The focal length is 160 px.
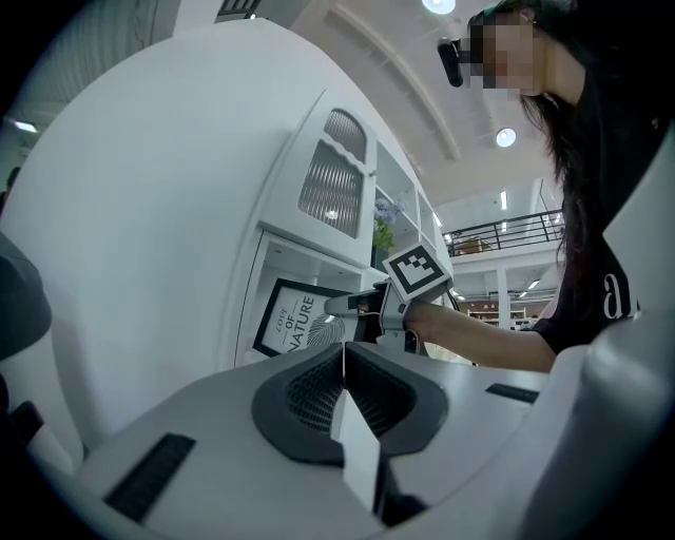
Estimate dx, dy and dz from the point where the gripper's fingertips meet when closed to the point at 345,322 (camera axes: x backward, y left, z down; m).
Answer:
(-0.140, -0.001, 0.034)

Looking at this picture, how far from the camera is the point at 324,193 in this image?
36.9 cm

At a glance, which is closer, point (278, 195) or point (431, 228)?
point (278, 195)

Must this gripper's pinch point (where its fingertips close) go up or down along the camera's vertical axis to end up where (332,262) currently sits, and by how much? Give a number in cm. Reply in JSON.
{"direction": "up", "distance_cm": 6.8}

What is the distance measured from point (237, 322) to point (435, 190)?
646.3 centimetres

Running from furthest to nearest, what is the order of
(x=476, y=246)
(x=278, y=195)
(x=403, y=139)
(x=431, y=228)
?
(x=403, y=139) → (x=476, y=246) → (x=431, y=228) → (x=278, y=195)

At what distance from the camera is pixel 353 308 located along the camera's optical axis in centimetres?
23.2

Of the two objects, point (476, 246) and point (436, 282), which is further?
point (476, 246)

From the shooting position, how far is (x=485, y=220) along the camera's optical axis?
14.722ft

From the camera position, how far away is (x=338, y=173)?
41.1cm

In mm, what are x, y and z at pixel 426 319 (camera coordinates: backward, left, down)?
(-194, -117, 69)

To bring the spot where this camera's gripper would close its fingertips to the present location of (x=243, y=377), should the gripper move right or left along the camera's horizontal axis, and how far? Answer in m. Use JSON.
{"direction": "left", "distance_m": 0.055}

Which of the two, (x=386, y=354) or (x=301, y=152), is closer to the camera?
(x=386, y=354)

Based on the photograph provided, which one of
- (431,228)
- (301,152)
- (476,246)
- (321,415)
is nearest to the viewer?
(321,415)

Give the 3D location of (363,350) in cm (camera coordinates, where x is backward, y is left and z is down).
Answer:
(-9.5, -1.5, 5.3)

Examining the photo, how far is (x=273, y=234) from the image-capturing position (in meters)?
0.290

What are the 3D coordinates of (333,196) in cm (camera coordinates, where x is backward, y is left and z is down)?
(-39.0, 1.5, -18.5)

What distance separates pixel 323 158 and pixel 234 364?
19.81 inches

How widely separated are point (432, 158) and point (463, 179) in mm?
1252

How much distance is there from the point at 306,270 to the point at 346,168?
337 millimetres

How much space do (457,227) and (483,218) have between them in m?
1.049

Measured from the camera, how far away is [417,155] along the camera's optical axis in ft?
14.246

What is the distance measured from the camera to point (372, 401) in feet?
0.257

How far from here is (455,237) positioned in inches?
159.17

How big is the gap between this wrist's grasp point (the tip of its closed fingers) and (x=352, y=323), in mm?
137

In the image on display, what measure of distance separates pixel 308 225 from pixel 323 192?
0.355 ft

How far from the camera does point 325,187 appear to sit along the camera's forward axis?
0.375 meters
